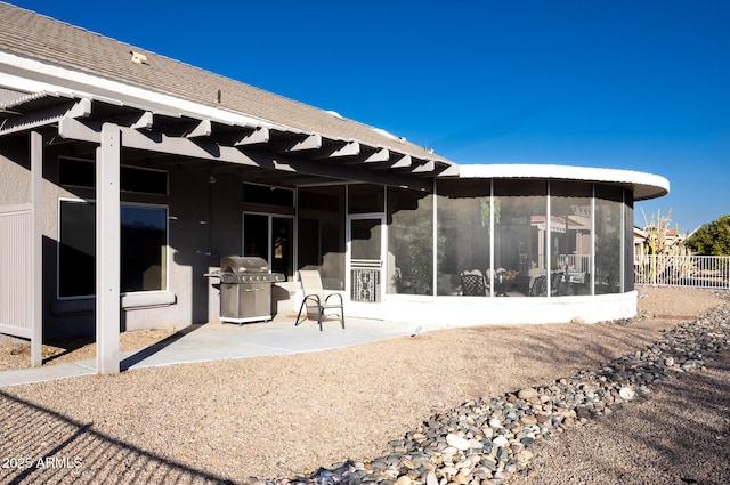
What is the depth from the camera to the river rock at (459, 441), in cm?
471.5
